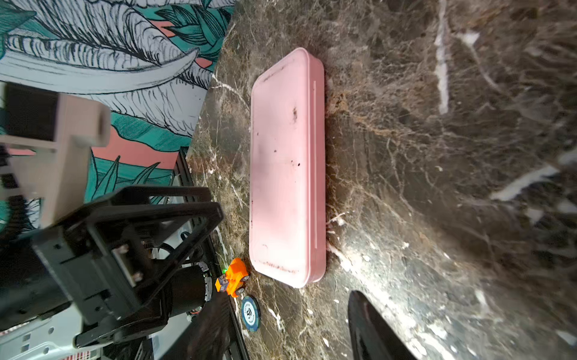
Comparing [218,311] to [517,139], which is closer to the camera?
[218,311]

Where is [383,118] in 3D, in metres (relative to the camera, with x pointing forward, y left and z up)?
(0.153, -0.074, 0.047)

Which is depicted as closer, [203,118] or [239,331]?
[239,331]

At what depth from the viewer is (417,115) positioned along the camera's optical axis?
0.136 m

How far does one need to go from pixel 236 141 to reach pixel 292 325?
23.8cm

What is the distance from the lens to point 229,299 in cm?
29.9

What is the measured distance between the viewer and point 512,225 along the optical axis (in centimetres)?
10.4

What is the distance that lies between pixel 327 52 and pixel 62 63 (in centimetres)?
40.0

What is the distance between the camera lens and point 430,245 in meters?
0.128

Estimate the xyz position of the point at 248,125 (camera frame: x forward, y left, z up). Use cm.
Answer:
(28.7, 5.2, 7.9)

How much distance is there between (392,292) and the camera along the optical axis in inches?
5.63

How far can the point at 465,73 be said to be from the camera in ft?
0.391

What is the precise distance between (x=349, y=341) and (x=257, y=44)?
336mm

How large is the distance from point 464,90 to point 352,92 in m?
0.075

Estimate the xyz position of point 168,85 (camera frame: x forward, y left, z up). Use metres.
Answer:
(0.401, 0.232, 0.185)

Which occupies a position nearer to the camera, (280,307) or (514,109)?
(514,109)

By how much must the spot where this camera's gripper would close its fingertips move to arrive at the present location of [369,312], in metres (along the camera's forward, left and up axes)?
(-0.020, -0.031, 0.006)

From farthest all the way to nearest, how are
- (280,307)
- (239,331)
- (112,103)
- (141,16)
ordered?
(112,103)
(141,16)
(239,331)
(280,307)

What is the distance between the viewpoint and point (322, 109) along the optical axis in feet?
0.609

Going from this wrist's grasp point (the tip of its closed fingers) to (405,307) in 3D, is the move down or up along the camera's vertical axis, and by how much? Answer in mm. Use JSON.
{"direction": "down", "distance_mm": 27}

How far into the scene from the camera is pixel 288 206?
18.2cm

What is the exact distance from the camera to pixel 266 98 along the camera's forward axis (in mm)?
213

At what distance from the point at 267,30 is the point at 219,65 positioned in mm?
138

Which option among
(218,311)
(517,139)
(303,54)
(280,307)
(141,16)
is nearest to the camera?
(218,311)

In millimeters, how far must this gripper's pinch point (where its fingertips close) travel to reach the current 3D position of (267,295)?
164

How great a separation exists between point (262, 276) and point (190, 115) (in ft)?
1.245

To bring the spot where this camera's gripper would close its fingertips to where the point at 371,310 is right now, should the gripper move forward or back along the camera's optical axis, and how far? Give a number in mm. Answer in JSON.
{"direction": "back", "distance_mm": 19}
